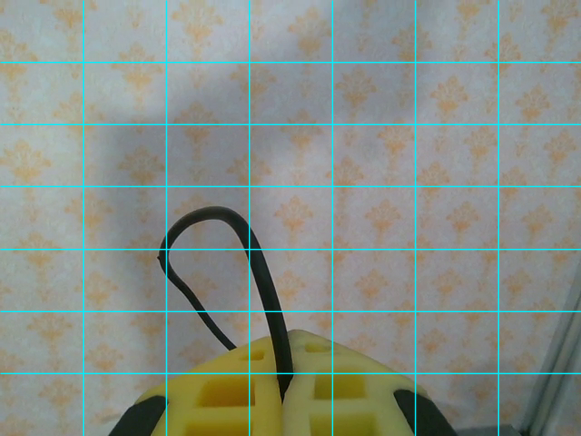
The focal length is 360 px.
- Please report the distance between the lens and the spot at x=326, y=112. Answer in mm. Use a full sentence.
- The depth of the spot at x=326, y=112 is 496 mm.
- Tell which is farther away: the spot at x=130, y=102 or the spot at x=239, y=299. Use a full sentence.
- Of the spot at x=130, y=102 and the spot at x=239, y=299, the more distant from the viewpoint is the spot at x=239, y=299.
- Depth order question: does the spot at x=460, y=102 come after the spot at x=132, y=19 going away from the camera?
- Yep.
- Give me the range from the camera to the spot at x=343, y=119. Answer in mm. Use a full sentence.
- Measured from the camera, the spot at x=343, y=119 is 504 mm away.
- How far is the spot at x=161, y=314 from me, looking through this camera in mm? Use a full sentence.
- Relative to the camera, the spot at x=161, y=314 sits at a depth of 552 mm.
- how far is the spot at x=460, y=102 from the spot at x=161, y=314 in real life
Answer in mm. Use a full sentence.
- distance from the spot at x=161, y=314 to the spot at x=460, y=102 is roughly 555 mm
